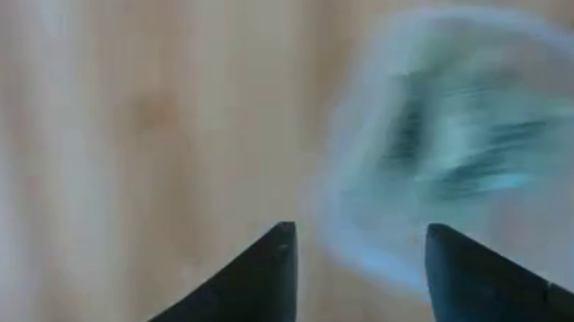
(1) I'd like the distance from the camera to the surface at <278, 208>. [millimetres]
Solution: 201 mm
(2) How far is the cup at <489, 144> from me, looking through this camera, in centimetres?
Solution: 18.4 cm
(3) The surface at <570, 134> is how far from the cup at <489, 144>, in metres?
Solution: 0.033 m
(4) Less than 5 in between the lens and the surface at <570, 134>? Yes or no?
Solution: no
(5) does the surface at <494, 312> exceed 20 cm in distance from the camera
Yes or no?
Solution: no
